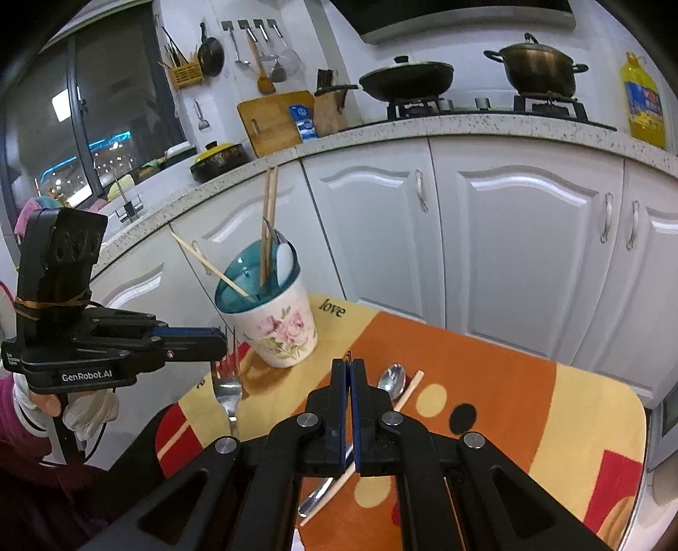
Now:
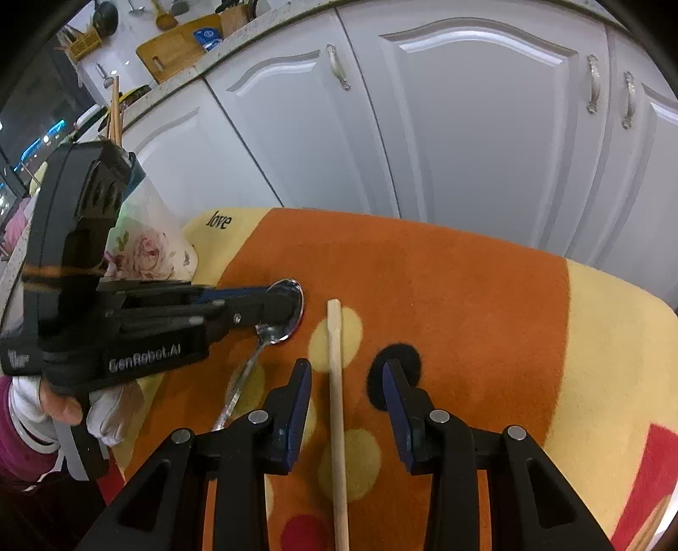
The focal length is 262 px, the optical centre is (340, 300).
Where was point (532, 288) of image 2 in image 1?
[534, 381]
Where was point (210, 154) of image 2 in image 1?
[294, 231]
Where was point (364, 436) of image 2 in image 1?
hidden
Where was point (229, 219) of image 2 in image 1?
[343, 310]
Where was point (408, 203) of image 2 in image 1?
[454, 309]
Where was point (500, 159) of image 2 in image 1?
[532, 281]
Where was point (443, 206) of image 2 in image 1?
[482, 314]
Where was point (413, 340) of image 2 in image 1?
[472, 404]
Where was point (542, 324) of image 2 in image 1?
[537, 400]
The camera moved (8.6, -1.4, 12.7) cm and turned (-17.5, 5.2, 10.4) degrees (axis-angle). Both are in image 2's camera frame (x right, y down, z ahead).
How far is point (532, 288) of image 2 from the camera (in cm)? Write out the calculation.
Match in image 1: (534, 381)
Lens distortion: too large to triangulate
Estimated depth ~ 12.6 cm
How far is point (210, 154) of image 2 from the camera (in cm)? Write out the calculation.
Match in image 1: (294, 231)
Lens distortion: too large to triangulate
Estimated depth ~ 59.8 cm
